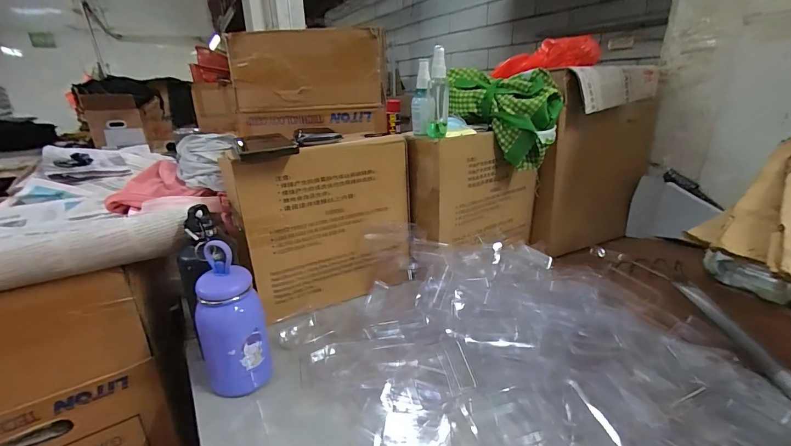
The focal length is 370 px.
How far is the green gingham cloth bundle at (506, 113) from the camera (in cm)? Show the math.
Endpoints: (449, 105), (563, 105)
True span ~ 20.8 cm
Span in the image = 563 - 449 = 114 px
Distance = focal length * true span / span in the image = 370 * 20.8 / 114 = 67.5 cm
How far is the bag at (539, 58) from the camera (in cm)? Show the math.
Endpoints: (493, 68), (600, 53)
True span ~ 22.1 cm
Span in the image = sqrt((600 - 493)**2 + (68 - 53)**2) = 108 px
Distance = focal length * true span / span in the image = 370 * 22.1 / 108 = 75.7 cm
